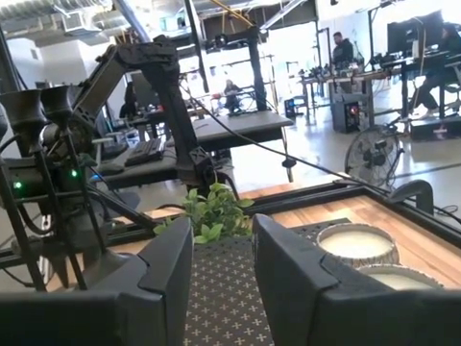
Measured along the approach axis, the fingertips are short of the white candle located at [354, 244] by 12.7 centimeters.
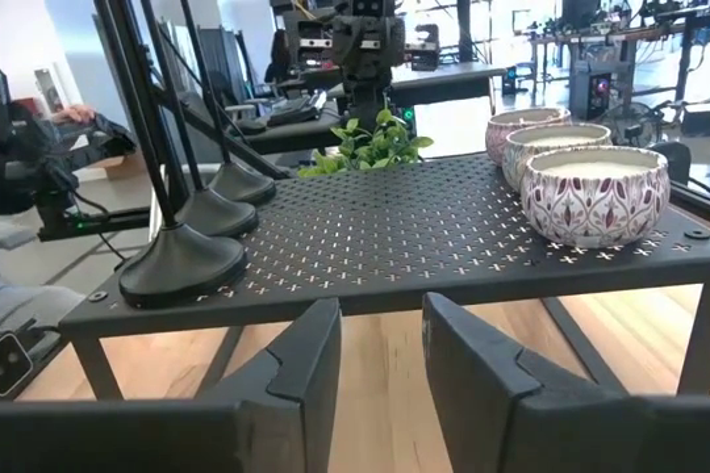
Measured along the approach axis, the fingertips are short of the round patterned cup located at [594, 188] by 8.2 centimeters.
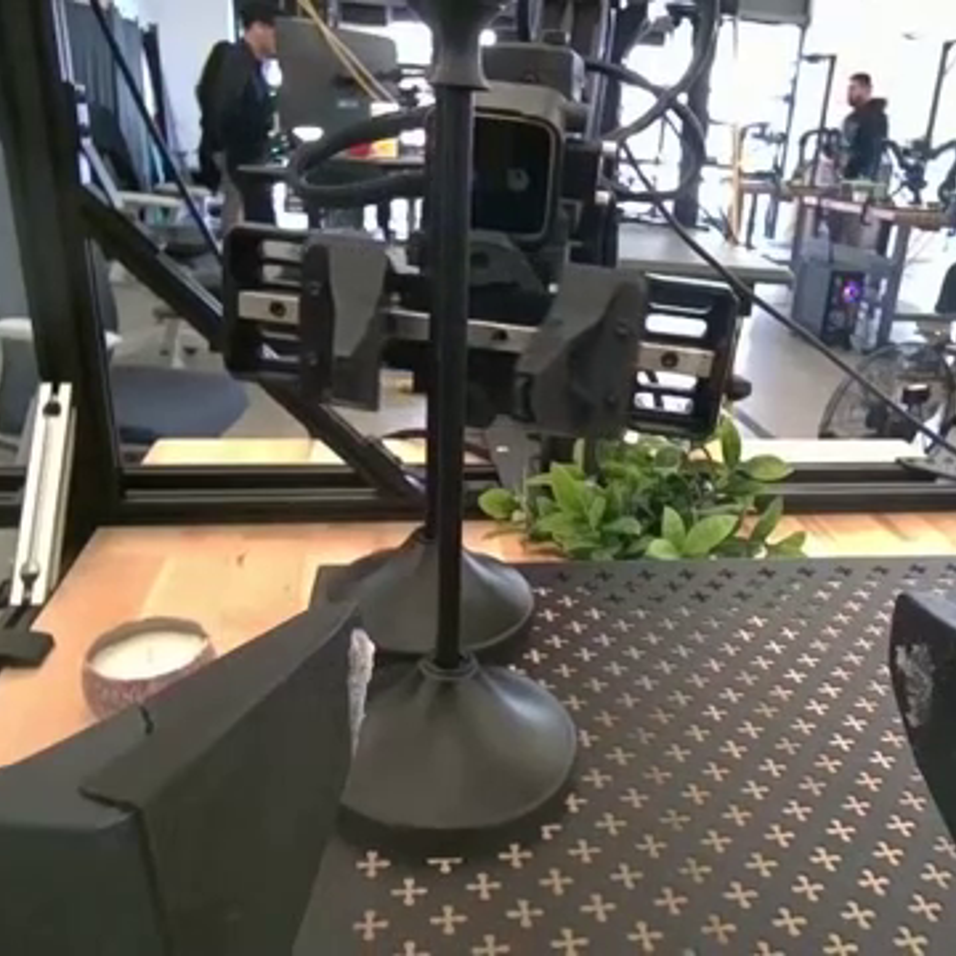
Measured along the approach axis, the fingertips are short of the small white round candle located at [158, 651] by 28.6 centimeters.
